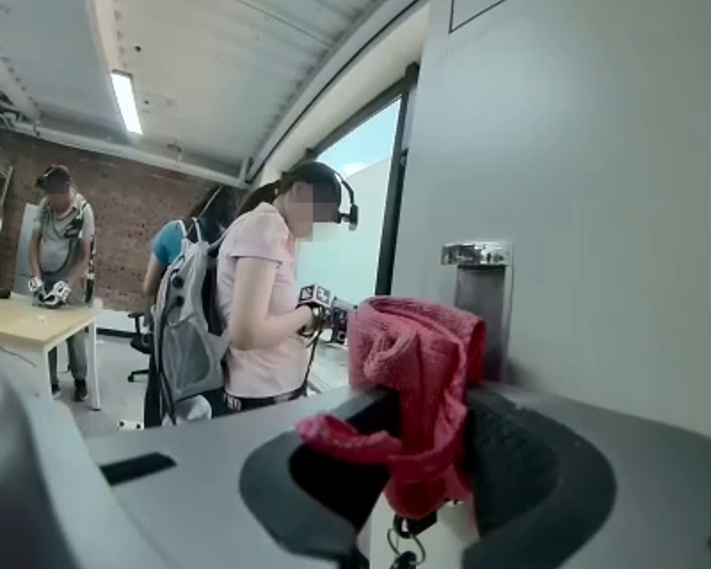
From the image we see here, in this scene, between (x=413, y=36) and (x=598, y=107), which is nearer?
(x=598, y=107)

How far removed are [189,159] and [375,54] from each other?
2720mm

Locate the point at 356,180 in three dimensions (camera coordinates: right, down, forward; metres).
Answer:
(-0.013, -0.653, 1.639)

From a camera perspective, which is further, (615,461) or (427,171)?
(427,171)

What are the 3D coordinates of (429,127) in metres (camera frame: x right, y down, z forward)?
(0.044, -0.104, 0.153)

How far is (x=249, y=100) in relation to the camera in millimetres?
2016

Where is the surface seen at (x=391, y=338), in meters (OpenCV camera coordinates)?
(0.014, 0.021, 0.105)

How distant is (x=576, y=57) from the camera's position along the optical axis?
68 mm

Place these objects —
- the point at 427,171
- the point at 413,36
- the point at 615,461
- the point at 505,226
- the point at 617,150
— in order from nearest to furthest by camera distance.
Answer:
the point at 615,461 → the point at 617,150 → the point at 505,226 → the point at 427,171 → the point at 413,36

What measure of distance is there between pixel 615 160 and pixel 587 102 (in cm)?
3.2

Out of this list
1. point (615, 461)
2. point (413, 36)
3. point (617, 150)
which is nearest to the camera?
point (615, 461)

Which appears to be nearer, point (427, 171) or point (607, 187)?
point (607, 187)

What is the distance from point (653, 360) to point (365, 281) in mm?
1410

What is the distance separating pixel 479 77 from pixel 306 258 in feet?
6.870

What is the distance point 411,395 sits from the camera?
0.094 metres

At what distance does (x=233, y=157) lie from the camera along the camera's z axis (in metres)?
2.983

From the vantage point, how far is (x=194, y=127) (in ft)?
7.943

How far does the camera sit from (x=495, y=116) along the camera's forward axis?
0.109m

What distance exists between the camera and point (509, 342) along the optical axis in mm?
97

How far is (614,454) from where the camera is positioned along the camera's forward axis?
40mm

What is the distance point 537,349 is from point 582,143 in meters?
0.086

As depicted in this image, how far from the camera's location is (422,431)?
0.298 feet

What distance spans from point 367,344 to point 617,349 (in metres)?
0.095
